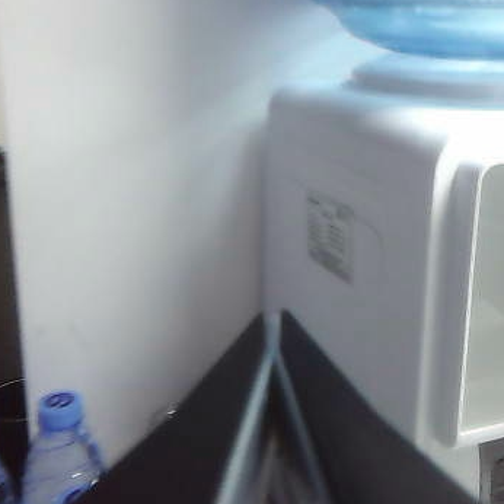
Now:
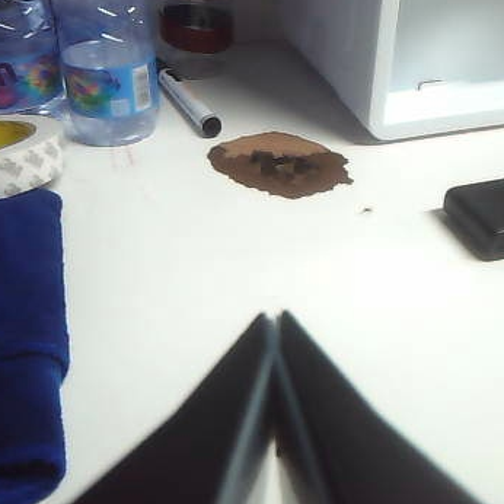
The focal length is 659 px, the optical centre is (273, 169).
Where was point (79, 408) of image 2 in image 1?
out of view
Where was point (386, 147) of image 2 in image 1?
out of view
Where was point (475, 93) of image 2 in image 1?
out of view
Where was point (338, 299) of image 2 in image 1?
out of view
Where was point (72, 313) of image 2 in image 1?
out of view
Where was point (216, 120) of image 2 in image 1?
out of view
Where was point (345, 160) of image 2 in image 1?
out of view
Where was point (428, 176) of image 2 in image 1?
out of view
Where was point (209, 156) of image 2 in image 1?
out of view
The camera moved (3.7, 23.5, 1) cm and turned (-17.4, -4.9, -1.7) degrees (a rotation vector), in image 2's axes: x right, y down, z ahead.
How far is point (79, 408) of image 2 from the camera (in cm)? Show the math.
In image 1: out of view, so can't triangulate
Estimated depth ≈ 29.0 cm
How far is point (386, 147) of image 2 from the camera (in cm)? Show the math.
In image 1: out of view, so can't triangulate
Estimated depth ≈ 48.5 cm
